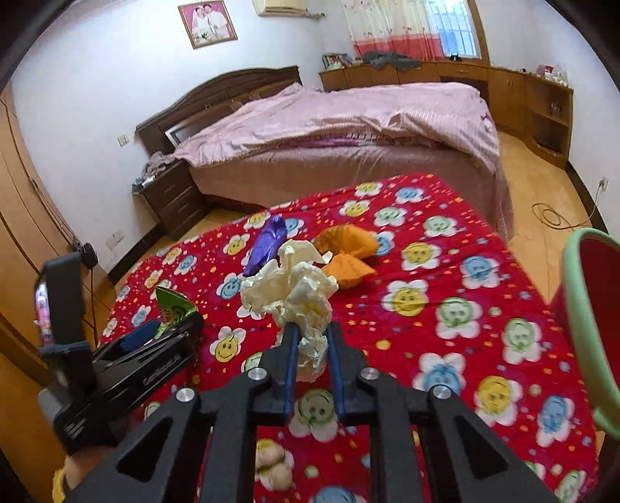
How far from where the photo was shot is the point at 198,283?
273 mm

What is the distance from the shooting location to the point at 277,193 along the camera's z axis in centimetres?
111.7

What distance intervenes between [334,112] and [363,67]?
2.202 m

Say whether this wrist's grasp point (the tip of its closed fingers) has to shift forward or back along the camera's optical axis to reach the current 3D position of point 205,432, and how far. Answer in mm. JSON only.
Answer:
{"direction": "back", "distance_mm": 70}

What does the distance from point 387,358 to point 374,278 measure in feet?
0.248

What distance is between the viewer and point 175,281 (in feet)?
0.958

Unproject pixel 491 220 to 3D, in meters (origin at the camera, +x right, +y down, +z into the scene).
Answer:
(0.562, -0.151, 0.574)

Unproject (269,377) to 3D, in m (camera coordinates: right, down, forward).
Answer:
(-0.014, 0.037, 0.075)

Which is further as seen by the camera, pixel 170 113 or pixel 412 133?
pixel 170 113

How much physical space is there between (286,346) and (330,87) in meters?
3.711

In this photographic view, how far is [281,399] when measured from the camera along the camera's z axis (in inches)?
2.74

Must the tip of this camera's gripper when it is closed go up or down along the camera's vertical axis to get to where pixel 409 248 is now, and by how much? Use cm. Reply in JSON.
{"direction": "up", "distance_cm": 5.6}

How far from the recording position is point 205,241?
0.338m

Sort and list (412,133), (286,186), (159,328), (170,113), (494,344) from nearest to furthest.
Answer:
(494,344), (159,328), (412,133), (286,186), (170,113)

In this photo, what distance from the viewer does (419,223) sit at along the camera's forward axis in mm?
238

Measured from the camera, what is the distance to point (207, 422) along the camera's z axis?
6.0 cm

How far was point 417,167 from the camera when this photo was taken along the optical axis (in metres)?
0.633

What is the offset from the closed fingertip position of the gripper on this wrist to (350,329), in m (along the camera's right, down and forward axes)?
(0.029, 0.010, 0.048)

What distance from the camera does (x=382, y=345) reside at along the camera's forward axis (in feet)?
0.528

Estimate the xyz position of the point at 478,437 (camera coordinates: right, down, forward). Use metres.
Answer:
(0.048, 0.049, 0.042)

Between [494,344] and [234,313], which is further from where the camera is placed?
[234,313]

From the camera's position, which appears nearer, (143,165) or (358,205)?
(358,205)

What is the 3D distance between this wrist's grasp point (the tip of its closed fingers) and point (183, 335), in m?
0.090

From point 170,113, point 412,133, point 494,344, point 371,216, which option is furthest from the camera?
point 170,113

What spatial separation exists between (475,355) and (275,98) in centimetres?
259.0

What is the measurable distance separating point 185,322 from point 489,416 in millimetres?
243

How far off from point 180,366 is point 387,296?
0.541ft
